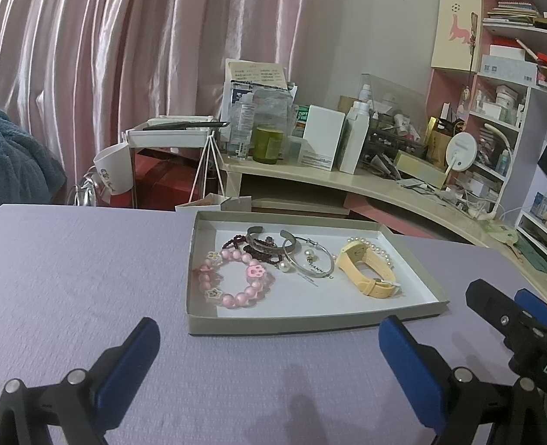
- Am I right that pixel (268, 83) is closer to the camera than pixel (199, 305), or not?
- No.
- Checking: how far is pixel (441, 264) from my camera right now?
- 15.5 in.
- Where along the depth axis is pixel (427, 314), counting from the camera?
- 10.4 in.
- Who's farther from the camera here, pixel (257, 431) or pixel (321, 371)?
- Pixel (321, 371).
- How far off is pixel (451, 221) from whoever took this picture?
- 26.1 in.
